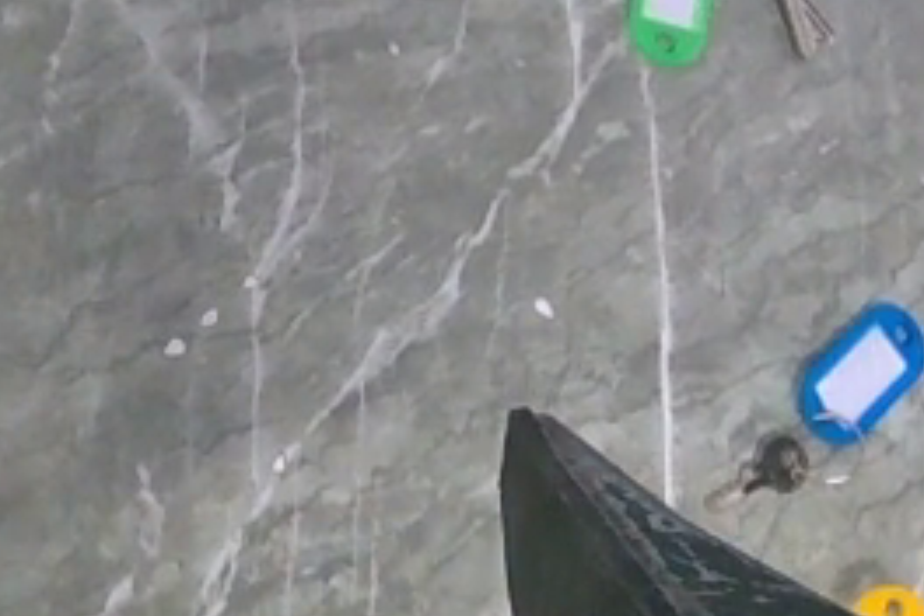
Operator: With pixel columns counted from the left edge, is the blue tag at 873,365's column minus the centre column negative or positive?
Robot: positive
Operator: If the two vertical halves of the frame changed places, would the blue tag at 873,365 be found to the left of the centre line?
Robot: yes
